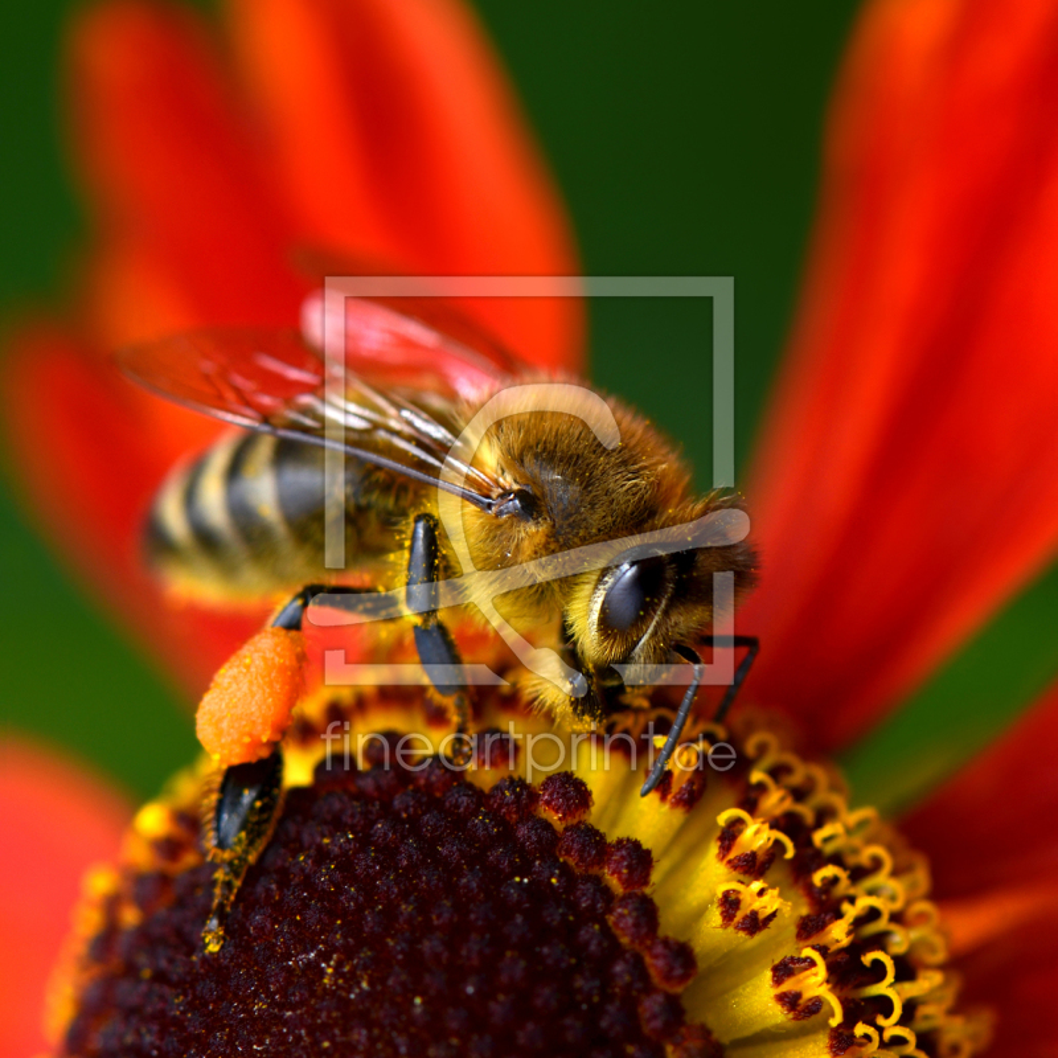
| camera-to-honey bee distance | 2 in. |
